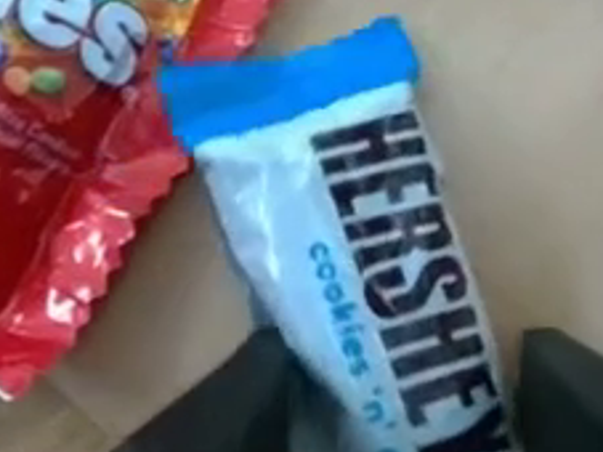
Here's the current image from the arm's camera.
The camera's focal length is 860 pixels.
(1) How far off is the point at [500, 331] from whoever took this picture?
A: 6.4 centimeters
B: 19.2 centimeters
C: 11.1 centimeters
D: 33.4 centimeters
Solution: C
(2) How far back from the lens is the point at [487, 46]?
A: 24.2 centimeters
B: 11.5 centimeters
Solution: B
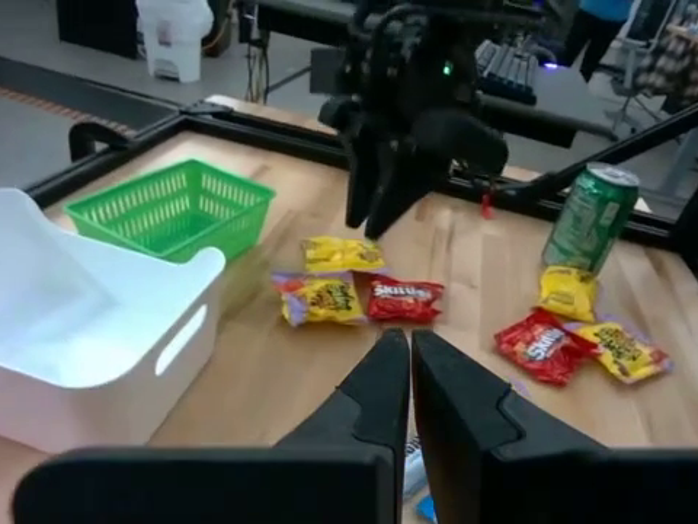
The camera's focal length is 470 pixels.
(3) How far off is the point at [265, 274] from whoever took this picture?
A: 18.0 centimeters
B: 28.5 centimeters
C: 45.1 centimeters
D: 11.4 centimeters
Solution: C
(4) How far back from the lens is the point at [301, 299]?
A: 40.6 centimeters
B: 89.0 centimeters
Solution: A
